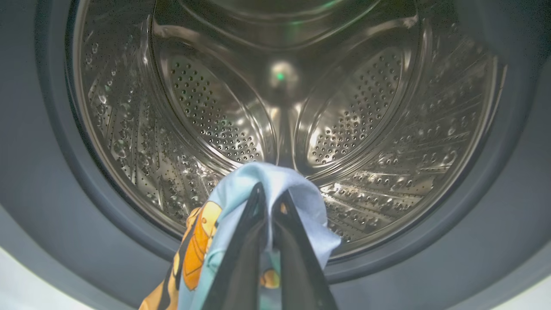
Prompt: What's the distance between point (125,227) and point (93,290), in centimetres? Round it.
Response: 6 cm.

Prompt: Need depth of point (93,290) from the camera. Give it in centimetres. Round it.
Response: 13 cm.

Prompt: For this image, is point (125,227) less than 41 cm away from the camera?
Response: Yes.

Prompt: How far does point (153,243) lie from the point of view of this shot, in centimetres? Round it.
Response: 19 cm.

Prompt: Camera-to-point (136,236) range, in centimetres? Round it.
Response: 19 cm.

